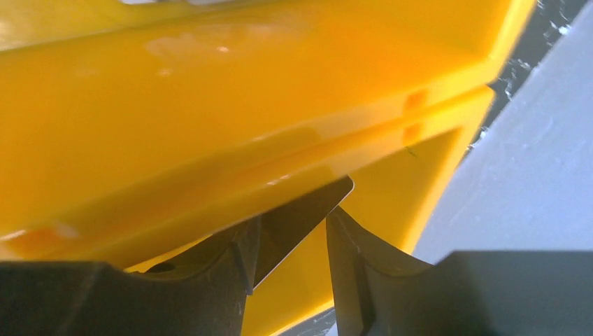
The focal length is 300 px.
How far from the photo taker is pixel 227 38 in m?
0.10

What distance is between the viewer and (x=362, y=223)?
0.18m

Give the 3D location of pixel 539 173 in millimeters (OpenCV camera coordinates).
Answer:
(218, 2, 270)

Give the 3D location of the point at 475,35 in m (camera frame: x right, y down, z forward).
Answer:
(0.051, -0.039, 0.086)

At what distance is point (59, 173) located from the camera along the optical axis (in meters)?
0.07

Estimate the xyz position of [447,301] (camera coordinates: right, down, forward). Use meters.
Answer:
(0.023, 0.020, 0.046)

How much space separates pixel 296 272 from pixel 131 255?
12.3cm

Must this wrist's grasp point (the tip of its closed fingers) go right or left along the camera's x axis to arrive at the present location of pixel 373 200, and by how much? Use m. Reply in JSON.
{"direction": "right", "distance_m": 0.043}

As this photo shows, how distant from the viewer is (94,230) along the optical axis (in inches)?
2.52

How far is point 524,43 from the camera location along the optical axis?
23.0 centimetres

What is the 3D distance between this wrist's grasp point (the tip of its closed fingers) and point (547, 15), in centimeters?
24.0

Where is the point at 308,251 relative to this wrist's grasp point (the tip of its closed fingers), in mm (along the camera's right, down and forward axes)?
(9, 31, 39)

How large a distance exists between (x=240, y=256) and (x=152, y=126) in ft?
0.20

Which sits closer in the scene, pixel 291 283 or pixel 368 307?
pixel 368 307

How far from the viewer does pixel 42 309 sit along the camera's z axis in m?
0.03

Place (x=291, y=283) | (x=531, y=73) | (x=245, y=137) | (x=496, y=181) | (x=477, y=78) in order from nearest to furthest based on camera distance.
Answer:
(x=245, y=137) < (x=477, y=78) < (x=291, y=283) < (x=531, y=73) < (x=496, y=181)

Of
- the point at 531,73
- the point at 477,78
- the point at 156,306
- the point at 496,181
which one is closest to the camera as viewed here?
the point at 156,306

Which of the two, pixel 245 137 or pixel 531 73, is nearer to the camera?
pixel 245 137

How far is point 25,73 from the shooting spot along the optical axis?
0.290ft

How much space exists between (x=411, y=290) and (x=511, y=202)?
30.3cm

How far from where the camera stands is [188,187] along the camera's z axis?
6.9cm

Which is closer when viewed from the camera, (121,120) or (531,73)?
(121,120)

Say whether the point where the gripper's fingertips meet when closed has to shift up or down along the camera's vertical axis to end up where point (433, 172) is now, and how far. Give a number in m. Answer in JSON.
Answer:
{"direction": "up", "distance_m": 0.018}

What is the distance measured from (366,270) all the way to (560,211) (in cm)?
27.6

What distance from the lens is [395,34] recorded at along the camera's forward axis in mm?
99

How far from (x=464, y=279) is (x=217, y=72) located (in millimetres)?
79
